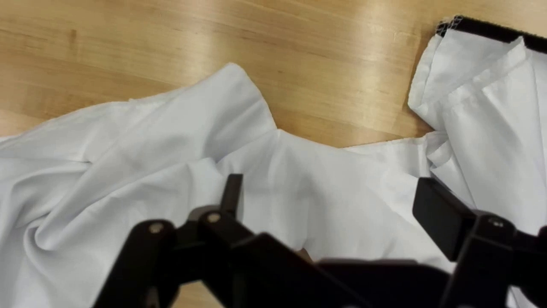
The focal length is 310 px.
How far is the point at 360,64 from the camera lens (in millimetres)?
282

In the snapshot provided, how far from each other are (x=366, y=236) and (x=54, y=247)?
242 millimetres

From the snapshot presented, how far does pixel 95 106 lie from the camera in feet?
0.81

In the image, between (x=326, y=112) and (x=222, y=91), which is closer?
(x=222, y=91)

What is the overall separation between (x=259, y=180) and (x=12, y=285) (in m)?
0.21

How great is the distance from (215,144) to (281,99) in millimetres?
76

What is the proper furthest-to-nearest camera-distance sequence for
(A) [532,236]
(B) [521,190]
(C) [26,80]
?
(C) [26,80] > (B) [521,190] > (A) [532,236]

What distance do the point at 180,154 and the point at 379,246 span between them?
159mm

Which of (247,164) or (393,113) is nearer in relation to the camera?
(247,164)

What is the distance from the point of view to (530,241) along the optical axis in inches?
4.42

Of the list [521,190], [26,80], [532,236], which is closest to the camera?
[532,236]

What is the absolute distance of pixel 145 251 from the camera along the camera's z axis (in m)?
0.09

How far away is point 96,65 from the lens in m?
0.27

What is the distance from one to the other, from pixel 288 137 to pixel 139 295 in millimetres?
199

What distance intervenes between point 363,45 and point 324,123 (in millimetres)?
77

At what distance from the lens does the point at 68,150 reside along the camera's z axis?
24.9cm

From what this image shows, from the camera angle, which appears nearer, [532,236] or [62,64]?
[532,236]

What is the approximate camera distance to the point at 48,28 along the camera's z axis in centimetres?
26.4

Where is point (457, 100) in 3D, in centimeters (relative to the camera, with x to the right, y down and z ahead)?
(14.8, -4.4, 25.4)

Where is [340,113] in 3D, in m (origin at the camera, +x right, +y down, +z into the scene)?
(0.060, -0.037, 0.284)

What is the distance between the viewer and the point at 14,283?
0.819ft

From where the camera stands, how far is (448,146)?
0.27 m

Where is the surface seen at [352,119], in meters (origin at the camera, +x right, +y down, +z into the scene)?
(0.071, -0.031, 0.285)
